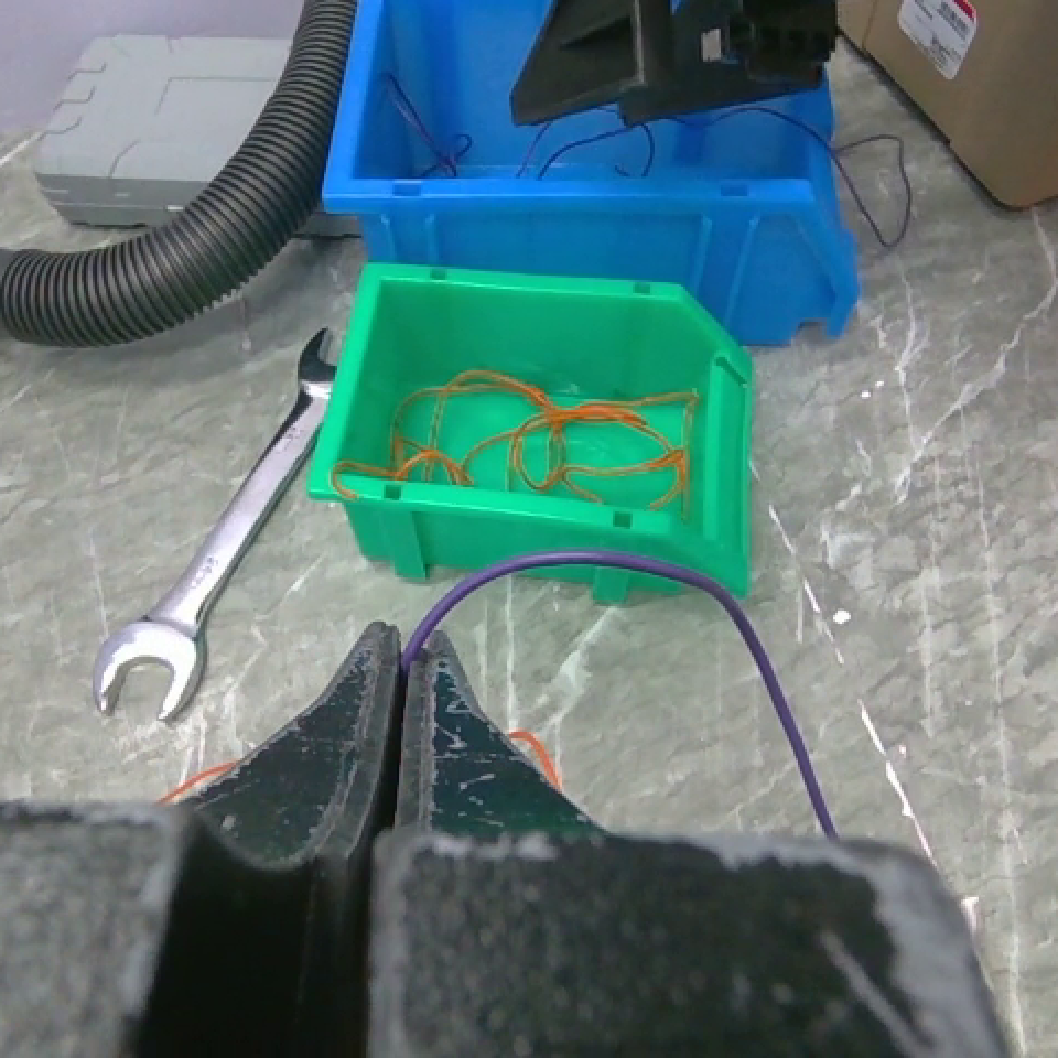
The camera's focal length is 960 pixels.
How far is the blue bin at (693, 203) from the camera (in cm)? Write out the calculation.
Real size ≈ 22.5 cm
Edges: (339, 103), (840, 215)
Size in the image = √((840 − 339)² + (215 − 103)²) = 513 px
Distance = focal length × real size / size in the image = 960 × 22.5 / 513 = 42.1 cm
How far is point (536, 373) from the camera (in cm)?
46.6
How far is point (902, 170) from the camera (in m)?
0.534
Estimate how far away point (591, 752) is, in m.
0.399
